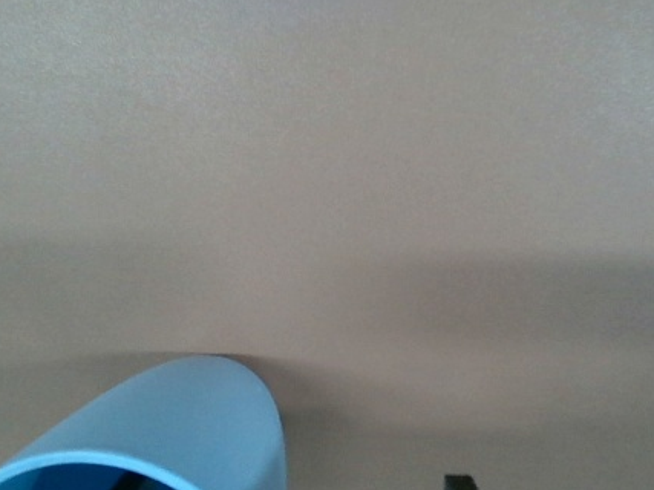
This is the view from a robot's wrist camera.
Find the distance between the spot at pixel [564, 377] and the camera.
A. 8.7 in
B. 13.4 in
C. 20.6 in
A.
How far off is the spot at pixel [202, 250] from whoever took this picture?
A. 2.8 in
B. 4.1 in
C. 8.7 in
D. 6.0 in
C.
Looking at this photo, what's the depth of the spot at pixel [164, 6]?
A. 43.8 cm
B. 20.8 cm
B.
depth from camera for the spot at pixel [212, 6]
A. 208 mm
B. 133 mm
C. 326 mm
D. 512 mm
A.
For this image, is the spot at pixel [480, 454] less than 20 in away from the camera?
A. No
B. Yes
B.
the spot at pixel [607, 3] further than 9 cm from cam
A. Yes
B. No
A.
